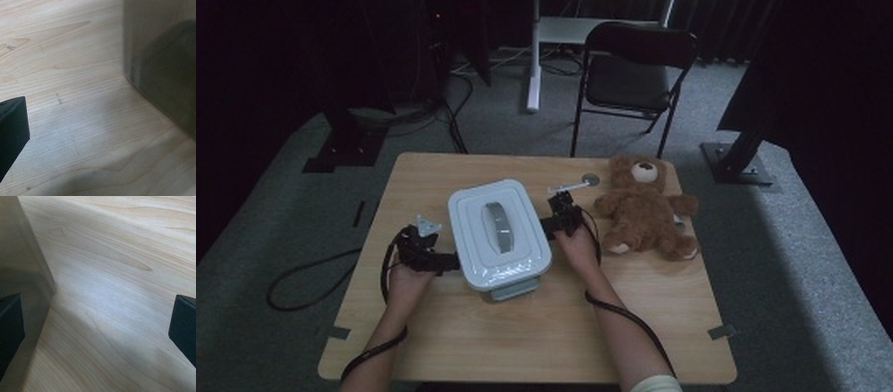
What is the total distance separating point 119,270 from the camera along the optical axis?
6.58 inches

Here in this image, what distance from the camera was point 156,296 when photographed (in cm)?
15.2

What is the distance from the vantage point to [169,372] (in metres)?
0.13

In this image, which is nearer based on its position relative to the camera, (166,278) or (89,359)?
(89,359)

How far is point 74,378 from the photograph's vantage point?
0.433 ft

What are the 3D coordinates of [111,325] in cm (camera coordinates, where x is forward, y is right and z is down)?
(14.6, 1.0, 2.4)

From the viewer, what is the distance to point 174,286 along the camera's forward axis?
0.505 ft

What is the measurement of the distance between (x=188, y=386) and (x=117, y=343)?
49 mm

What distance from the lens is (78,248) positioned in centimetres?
18.5

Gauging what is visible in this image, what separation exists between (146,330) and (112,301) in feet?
0.11

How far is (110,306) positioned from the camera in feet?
0.50

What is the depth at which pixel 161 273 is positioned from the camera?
0.527 ft

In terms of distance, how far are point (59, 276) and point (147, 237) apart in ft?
0.28

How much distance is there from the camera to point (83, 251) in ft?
0.60

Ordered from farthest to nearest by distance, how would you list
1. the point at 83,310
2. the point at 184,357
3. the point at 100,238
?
the point at 100,238
the point at 83,310
the point at 184,357

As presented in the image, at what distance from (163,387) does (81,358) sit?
0.182ft

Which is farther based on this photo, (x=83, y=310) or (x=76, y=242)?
(x=76, y=242)

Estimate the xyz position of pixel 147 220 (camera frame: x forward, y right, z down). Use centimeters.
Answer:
(18.8, 4.6, -6.9)

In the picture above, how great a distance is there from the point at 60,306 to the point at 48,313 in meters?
0.01

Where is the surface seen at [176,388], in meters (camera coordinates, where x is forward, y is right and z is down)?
(0.123, 0.048, 0.058)

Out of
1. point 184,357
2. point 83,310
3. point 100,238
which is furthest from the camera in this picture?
point 100,238

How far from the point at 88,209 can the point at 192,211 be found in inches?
3.89

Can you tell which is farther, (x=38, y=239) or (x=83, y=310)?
(x=38, y=239)
